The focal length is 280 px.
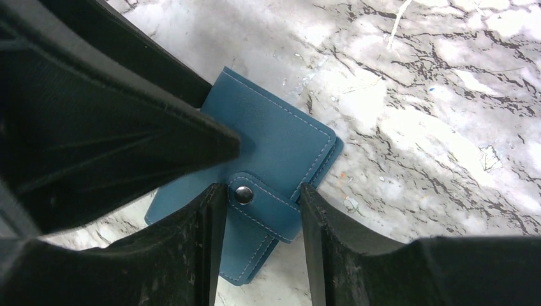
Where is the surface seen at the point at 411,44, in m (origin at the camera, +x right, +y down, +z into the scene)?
(0.069, -0.055, 0.136)

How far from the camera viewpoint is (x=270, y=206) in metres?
0.147

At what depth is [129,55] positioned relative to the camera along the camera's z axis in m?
0.126

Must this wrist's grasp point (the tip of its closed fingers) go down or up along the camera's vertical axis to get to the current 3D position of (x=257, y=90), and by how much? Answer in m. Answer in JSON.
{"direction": "up", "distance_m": 0.053}

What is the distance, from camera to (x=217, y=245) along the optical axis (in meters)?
0.121

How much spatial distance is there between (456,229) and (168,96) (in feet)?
0.484

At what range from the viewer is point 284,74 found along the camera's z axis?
15.5 centimetres

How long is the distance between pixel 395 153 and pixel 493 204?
5.1 cm

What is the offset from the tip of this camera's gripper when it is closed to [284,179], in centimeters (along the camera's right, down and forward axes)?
(1.2, -0.6, -0.2)

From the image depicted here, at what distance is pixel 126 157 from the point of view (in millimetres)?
102

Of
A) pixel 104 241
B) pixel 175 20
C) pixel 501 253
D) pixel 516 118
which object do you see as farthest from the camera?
pixel 104 241

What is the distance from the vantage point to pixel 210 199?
11.6cm

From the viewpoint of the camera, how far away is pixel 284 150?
145 millimetres

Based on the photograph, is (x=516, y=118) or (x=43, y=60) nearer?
(x=43, y=60)

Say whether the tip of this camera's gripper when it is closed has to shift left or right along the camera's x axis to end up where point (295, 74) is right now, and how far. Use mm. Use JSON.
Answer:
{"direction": "right", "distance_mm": 18}

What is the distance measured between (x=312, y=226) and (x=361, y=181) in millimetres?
60

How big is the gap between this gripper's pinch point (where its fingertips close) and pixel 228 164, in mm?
23

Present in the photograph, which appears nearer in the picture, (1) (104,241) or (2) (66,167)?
(2) (66,167)

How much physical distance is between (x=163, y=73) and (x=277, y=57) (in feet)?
0.203

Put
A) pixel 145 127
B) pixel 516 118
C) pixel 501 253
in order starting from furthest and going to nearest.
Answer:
pixel 516 118, pixel 145 127, pixel 501 253

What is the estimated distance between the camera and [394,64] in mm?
139

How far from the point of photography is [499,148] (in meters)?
0.129

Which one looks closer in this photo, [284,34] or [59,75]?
[59,75]

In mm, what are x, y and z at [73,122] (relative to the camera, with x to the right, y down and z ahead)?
(-62, -10, 85)

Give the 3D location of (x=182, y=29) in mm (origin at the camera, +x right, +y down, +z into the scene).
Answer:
(-55, -77, 170)

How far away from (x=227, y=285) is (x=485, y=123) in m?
0.169
